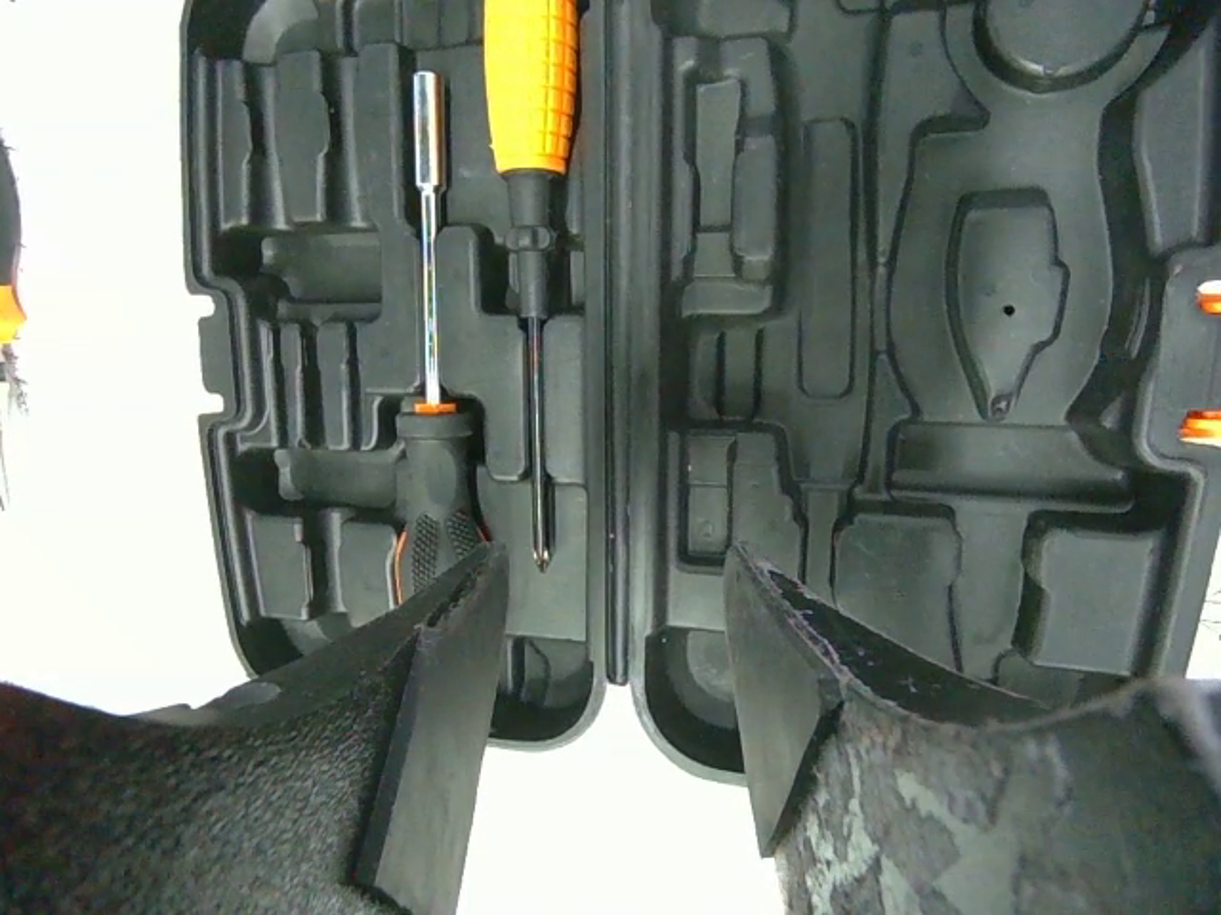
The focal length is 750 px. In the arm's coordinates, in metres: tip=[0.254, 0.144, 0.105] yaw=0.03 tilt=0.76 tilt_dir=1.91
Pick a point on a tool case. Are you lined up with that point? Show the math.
Tool case: pixel (884, 334)
Going straight down, the gripper lands at: (690, 489)
Offset right in the picture ~ 0.053 m
Offset up in the picture ~ 0.045 m
Picture right, in the arm's axes = (cos(yaw), sin(yaw)) = (cos(0.03), sin(0.03)) = (1.000, 0.030)
Picture up, in the arm's axes = (-sin(yaw), cos(yaw)) = (-0.030, 1.000)
Move = offset right * picture right + offset up * picture up = 0.053 * (1.000, 0.030) + 0.045 * (-0.030, 1.000) = (0.052, 0.047) m
Target = tip + move = (0.254, 0.144) + (0.052, 0.047) = (0.306, 0.191) m
Length of the move = sqrt(0.052**2 + 0.047**2) = 0.070 m
Lined up (within 0.02 m)? 0.070 >= 0.02, so no
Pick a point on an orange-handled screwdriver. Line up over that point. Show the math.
Orange-handled screwdriver: pixel (527, 33)
Going straight down, the gripper lands at: (690, 489)
Offset right in the picture ~ -0.044 m
Offset up in the picture ~ 0.127 m
Picture right, in the arm's axes = (cos(yaw), sin(yaw)) = (cos(0.03), sin(0.03)) = (1.000, 0.030)
Picture up, in the arm's axes = (-sin(yaw), cos(yaw)) = (-0.030, 1.000)
Move = offset right * picture right + offset up * picture up = -0.044 * (1.000, 0.030) + 0.127 * (-0.030, 1.000) = (-0.048, 0.126) m
Target = tip + move = (0.254, 0.144) + (-0.048, 0.126) = (0.206, 0.270) m
Length of the move = sqrt((-0.048)**2 + 0.126**2) = 0.135 m
Already lined up (within 0.02 m)? 0.135 >= 0.02, so no
